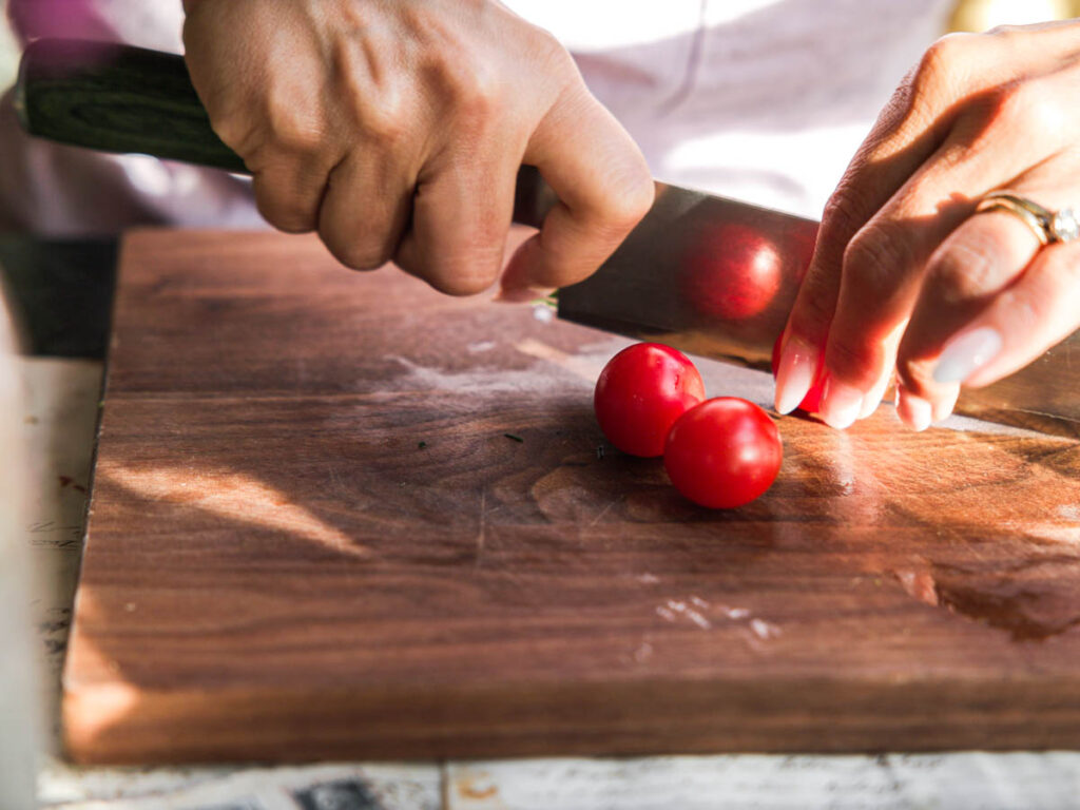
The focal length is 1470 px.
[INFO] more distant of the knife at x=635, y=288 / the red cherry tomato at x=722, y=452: The knife
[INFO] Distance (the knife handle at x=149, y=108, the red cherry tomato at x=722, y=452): 16.1 centimeters
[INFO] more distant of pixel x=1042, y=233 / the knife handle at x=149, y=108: The knife handle at x=149, y=108
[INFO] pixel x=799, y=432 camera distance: 35.2 centimeters
